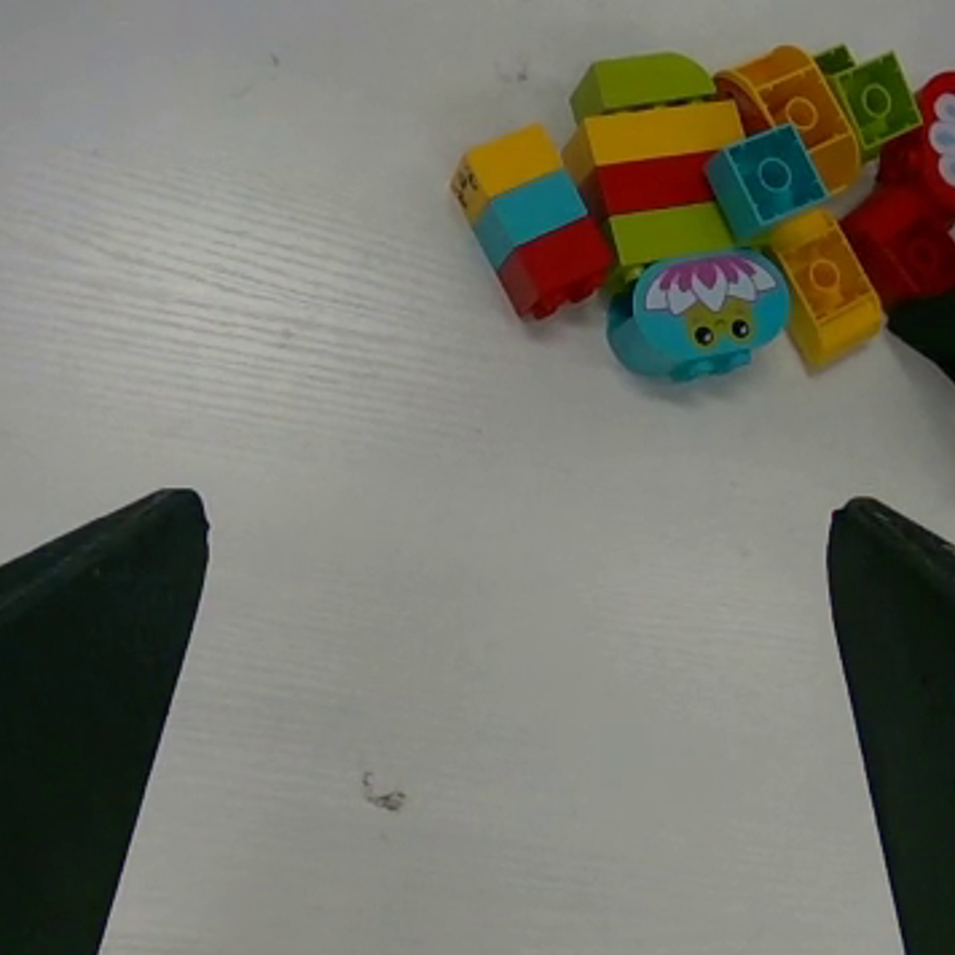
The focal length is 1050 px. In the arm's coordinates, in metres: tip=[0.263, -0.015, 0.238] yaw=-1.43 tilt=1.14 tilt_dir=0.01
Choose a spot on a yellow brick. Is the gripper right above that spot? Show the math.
Yellow brick: pixel (508, 164)
Where the gripper would land: (350, 596)
Gap right in the image ~ 0.044 m
Gap up in the image ~ 0.147 m
Image right, in the arm's axes = (cos(yaw), sin(yaw)) = (cos(-1.43), sin(-1.43)) = (0.140, -0.990)
Image up, in the arm's axes = (-sin(yaw), cos(yaw)) = (0.990, 0.140)
Move = gap right * image right + gap up * image up = 0.044 * (0.140, -0.990) + 0.147 * (0.990, 0.140) = (0.152, -0.023) m
Target = tip + move = (0.263, -0.015) + (0.152, -0.023) = (0.415, -0.038) m
Length of the move = sqrt(0.152**2 + (-0.023)**2) = 0.154 m
Lined up (within 0.02 m)? 0.154 >= 0.02, so no
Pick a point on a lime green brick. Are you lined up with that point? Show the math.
Lime green brick: pixel (626, 84)
Where the gripper would land: (350, 596)
Gap right in the image ~ 0.087 m
Gap up in the image ~ 0.184 m
Image right, in the arm's axes = (cos(yaw), sin(yaw)) = (cos(-1.43), sin(-1.43)) = (0.140, -0.990)
Image up, in the arm's axes = (-sin(yaw), cos(yaw)) = (0.990, 0.140)
Move = gap right * image right + gap up * image up = 0.087 * (0.140, -0.990) + 0.184 * (0.990, 0.140) = (0.194, -0.060) m
Target = tip + move = (0.263, -0.015) + (0.194, -0.060) = (0.457, -0.075) m
Length of the move = sqrt(0.194**2 + (-0.060)**2) = 0.203 m
Lined up (within 0.02 m)? 0.203 >= 0.02, so no
